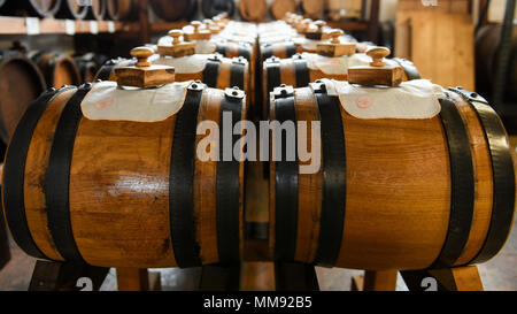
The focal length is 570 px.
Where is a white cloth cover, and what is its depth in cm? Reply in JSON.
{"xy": [388, 99], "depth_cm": 134.1}
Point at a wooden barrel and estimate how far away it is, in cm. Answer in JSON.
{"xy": [208, 75], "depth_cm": 185.1}
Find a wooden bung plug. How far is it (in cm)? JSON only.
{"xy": [144, 71], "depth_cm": 139.6}
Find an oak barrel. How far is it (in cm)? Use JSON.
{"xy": [310, 73], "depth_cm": 185.2}
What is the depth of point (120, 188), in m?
1.259
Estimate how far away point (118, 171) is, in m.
1.260
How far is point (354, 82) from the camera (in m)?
1.434
